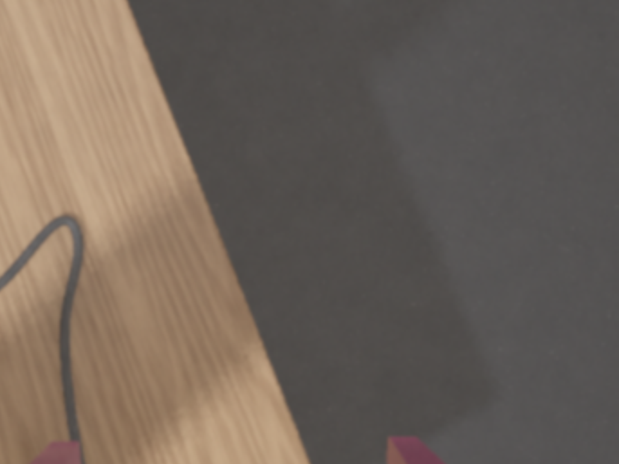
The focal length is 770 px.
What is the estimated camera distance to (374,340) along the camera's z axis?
1.531 m

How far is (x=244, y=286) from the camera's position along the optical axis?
142.3 cm

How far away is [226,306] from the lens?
407 mm

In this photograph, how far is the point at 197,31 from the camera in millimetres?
1479

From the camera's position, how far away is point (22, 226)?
1.192 ft

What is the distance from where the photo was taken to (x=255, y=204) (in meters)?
1.466

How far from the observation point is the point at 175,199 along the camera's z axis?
0.404m

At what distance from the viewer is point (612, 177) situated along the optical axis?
75.93 inches
